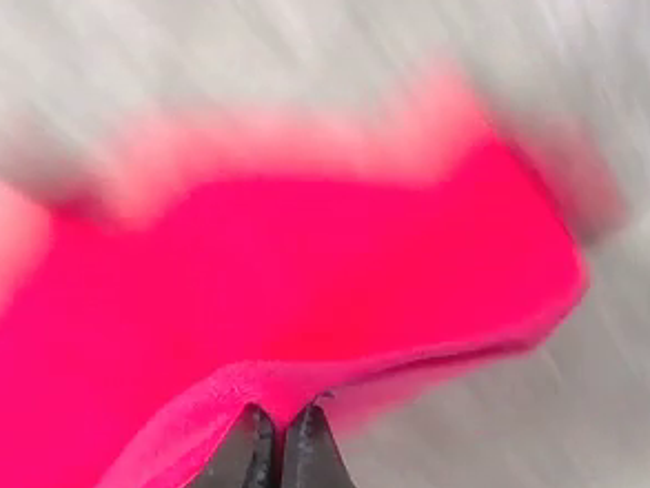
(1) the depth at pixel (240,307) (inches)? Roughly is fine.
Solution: 18 in
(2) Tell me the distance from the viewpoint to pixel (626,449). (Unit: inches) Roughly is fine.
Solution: 15 in
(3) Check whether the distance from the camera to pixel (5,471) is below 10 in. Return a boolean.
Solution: false
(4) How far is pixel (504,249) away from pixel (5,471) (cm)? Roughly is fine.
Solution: 32 cm
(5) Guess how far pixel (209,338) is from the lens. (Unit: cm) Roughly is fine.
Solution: 46 cm
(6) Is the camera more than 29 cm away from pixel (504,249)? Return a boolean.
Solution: true
